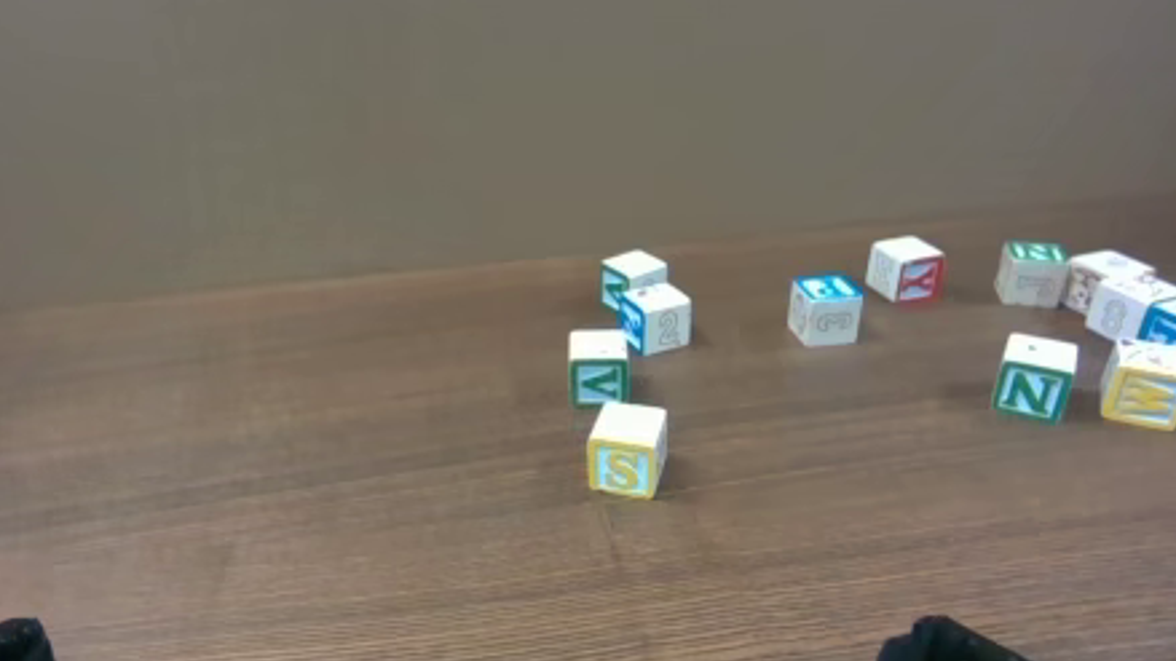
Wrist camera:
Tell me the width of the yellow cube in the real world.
Probably around 3.5 cm.
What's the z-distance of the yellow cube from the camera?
It's roughly 37.8 cm from the lens.
